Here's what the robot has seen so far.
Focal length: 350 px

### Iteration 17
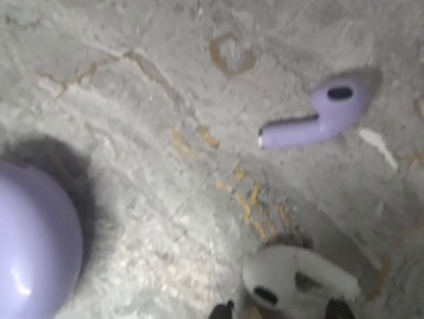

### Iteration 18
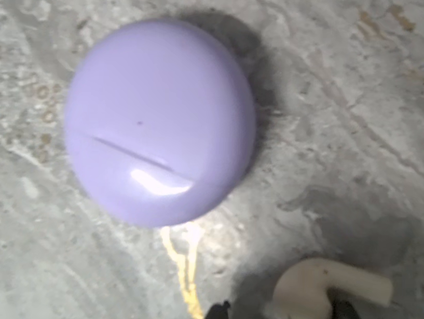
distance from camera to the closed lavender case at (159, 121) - 0.086m
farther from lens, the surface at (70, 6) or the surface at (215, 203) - the surface at (70, 6)
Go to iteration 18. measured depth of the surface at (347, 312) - 0.086m
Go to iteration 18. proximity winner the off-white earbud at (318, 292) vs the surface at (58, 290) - the off-white earbud at (318, 292)
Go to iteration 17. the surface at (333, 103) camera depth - 0.083m
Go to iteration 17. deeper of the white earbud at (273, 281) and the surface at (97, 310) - the surface at (97, 310)
